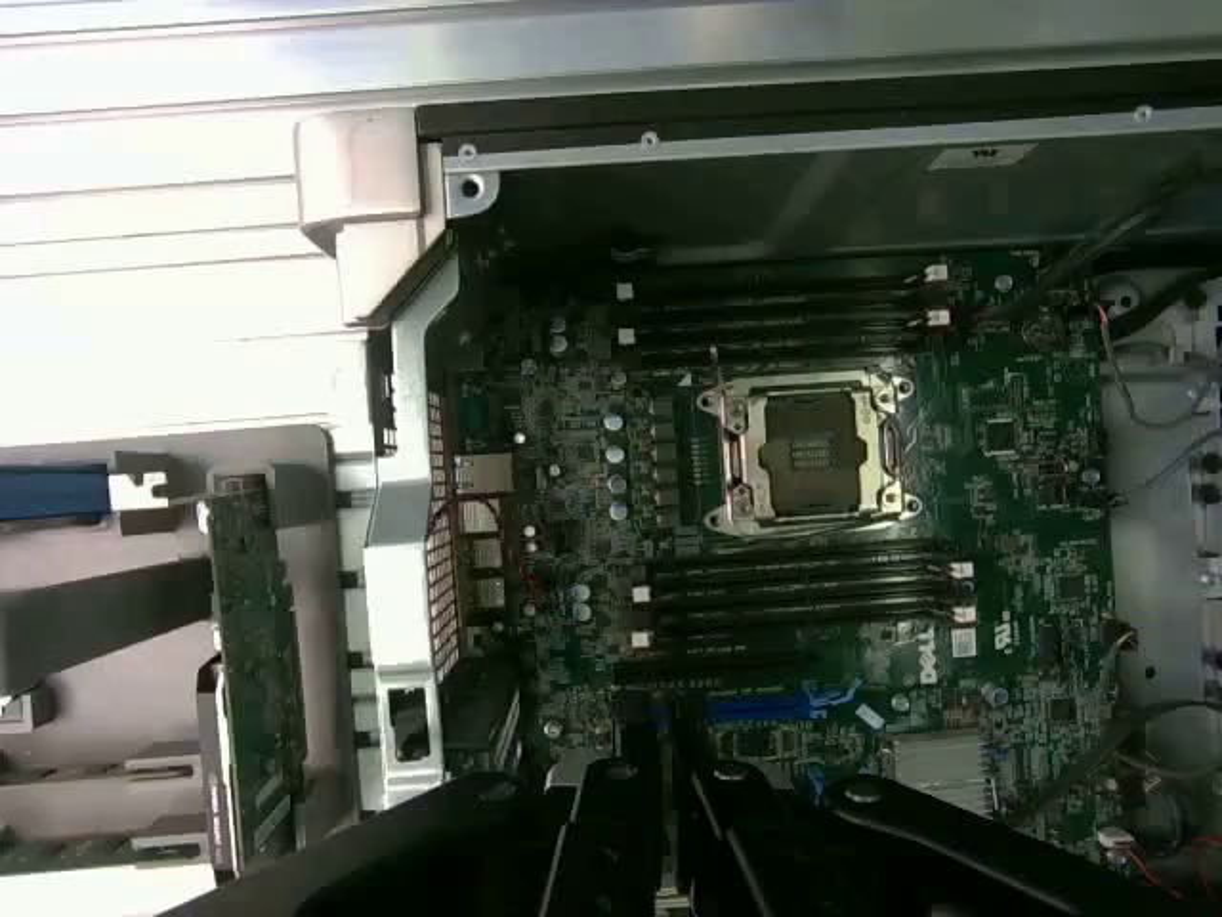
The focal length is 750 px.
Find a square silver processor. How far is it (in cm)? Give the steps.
Location: (812, 449)
Edge pixels: (724, 458), (899, 447)
Size in pixels = sqrt((899 - 724)^2 + (458 - 447)^2) = 175 px
Actual size ≈ 8.3 cm
Depth = focal length * actual size / size in pixels = 750 * 8.3 / 175 = 35.6 cm
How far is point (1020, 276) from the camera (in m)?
0.357
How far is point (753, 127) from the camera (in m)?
0.209
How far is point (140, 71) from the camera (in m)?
0.370
